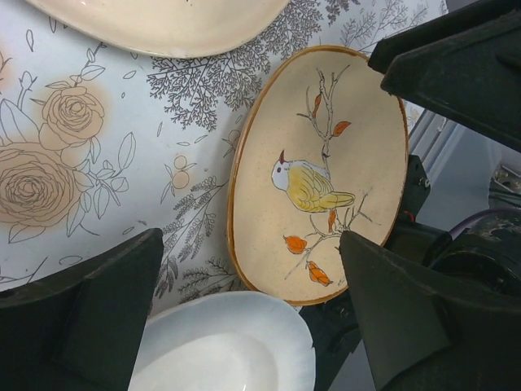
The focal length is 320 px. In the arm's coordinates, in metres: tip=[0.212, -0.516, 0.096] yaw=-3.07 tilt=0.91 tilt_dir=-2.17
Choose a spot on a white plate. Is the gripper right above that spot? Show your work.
White plate: pixel (232, 341)
Going straight down, the gripper lands at: (184, 208)
Offset right in the image ~ 0.025 m
Offset up in the image ~ -0.099 m
Image right, in the arm's axes = (cos(yaw), sin(yaw)) = (cos(-3.07), sin(-3.07)) = (-0.997, -0.072)
Image up, in the arm's axes = (-sin(yaw), cos(yaw)) = (0.072, -0.997)
Move = offset right * image right + offset up * image up = 0.025 * (-0.997, -0.072) + (-0.099) * (0.072, -0.997) = (-0.032, 0.097) m
Target = tip + move = (0.212, -0.516) + (-0.032, 0.097) = (0.180, -0.419) m
Distance to move = sqrt((-0.032)**2 + 0.097**2) = 0.102 m
Lined up (within 0.02 m)? 0.102 >= 0.02, so no
